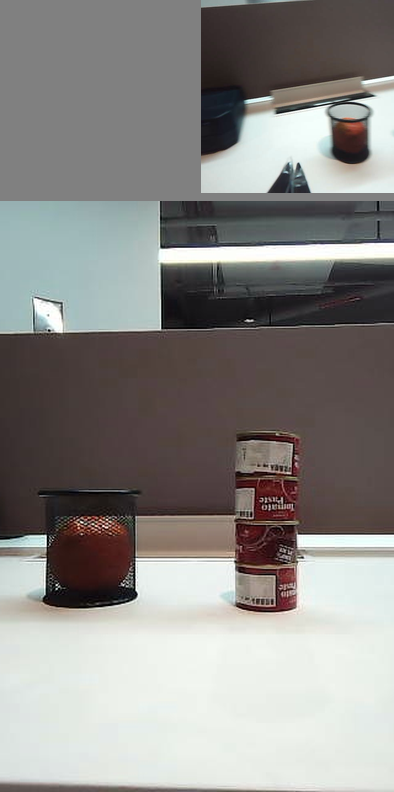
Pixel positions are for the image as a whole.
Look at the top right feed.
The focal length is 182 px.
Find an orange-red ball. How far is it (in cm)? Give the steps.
Location: (349, 134)
Edges: (334, 137), (365, 137)
Apparent size = 365 - 334 = 31 px
True size ≈ 6.1 cm
Distance = focal length × true size / apparent size = 182 × 6.1 / 31 = 35.8 cm
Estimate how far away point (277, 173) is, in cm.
35.8
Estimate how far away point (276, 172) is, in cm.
36.1
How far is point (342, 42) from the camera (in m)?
0.702
